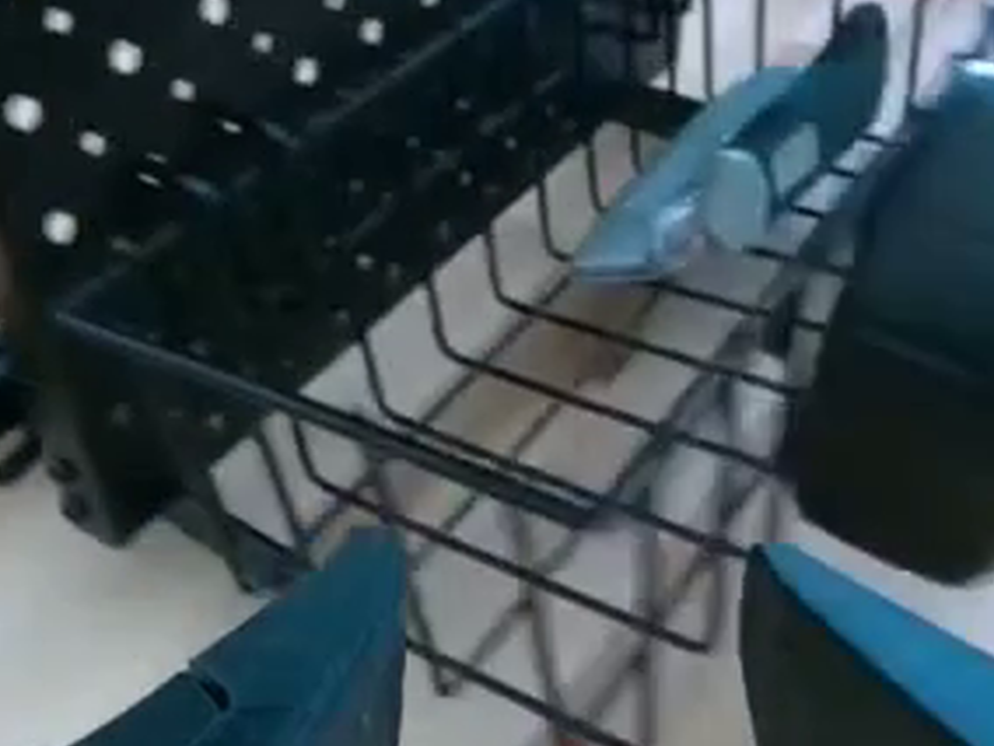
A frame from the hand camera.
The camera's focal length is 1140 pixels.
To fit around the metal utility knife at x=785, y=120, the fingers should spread 3.8 centimetres.
